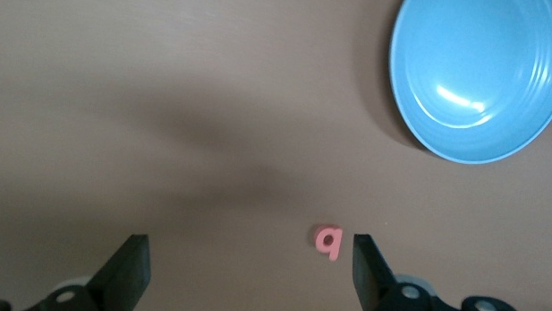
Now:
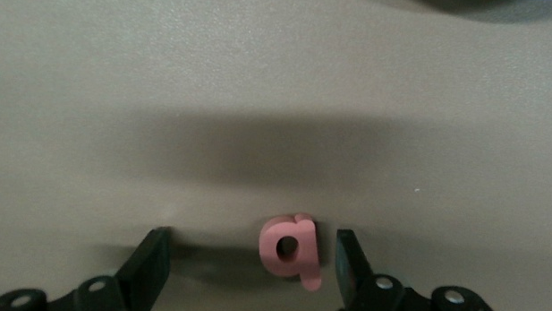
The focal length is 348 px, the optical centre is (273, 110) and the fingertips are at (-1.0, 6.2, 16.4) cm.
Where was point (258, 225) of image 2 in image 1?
[314, 227]
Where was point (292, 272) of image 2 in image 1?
[327, 251]
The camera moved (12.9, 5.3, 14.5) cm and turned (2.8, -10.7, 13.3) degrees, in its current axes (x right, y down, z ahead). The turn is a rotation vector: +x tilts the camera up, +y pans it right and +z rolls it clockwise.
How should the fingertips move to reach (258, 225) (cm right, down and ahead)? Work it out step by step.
Same point in image 1: (314, 227)
Lens distortion: small
With the camera's turn undone = (314, 227) rotated by (-2.8, 10.7, -13.3) degrees = (413, 231)
Shift in x = 413 − 258 = 155 px
Pixels from centre = 413 − 273 = 140 px
Depth = (focal length × move right − pixels from centre × move ahead) ÷ shift = (348 × 12.9 − 140 × 14.5) ÷ 155 = (4489.2 − 2030) ÷ 155 = 2459.2 ÷ 155 = 15.9 cm
Right of the camera = (x − centre x) × depth ÷ focal length = (258 − 273) × 15.9 ÷ 348 = -0.7 cm
Down from the camera = (y − centre y) × depth ÷ focal length = (225 − 110) × 15.9 ÷ 348 = 5.3 cm
From the fingertips = (right, down, depth) − fingertips = (-0.7, 5.3, 15.9) − (-1.0, 6.2, 16.4) = (0.3, -0.9, -0.5) cm
Between the fingers? yes
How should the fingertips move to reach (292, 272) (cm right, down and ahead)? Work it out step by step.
Same point in image 1: (327, 251)
Lens distortion: small
With the camera's turn undone = (327, 251) rotated by (-2.8, 10.7, -13.3) degrees = (434, 254)
Shift in x = 434 − 292 = 142 px
Pixels from centre = 434 − 273 = 161 px
Depth = (focal length × move right − pixels from centre × move ahead) ÷ shift = (348 × 12.9 − 161 × 14.5) ÷ 142 = (4489.2 − 2334.5) ÷ 142 = 2154.7 ÷ 142 = 15.2 cm
Right of the camera = (x − centre x) × depth ÷ focal length = (292 − 273) × 15.2 ÷ 348 = 0.8 cm
Down from the camera = (y − centre y) × depth ÷ focal length = (272 − 110) × 15.2 ÷ 348 = 7.1 cm
From the fingertips = (right, down, depth) − fingertips = (0.8, 7.1, 15.2) − (-1.0, 6.2, 16.4) = (1.8, 0.9, -1.2) cm
Between the fingers? yes
